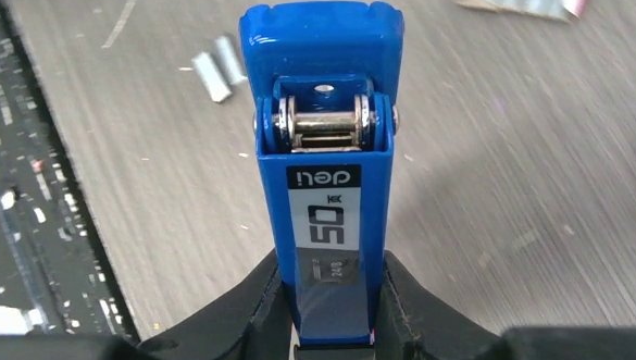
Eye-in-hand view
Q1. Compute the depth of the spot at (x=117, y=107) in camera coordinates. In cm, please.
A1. 36.0

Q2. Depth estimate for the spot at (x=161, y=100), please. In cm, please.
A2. 35.0

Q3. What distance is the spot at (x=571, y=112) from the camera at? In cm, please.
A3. 27.1

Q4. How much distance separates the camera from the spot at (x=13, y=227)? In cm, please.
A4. 37.6

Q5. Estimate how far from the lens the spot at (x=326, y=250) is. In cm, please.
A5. 10.5

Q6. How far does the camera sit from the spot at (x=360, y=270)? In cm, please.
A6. 11.0

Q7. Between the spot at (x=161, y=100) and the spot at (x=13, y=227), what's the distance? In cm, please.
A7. 15.9

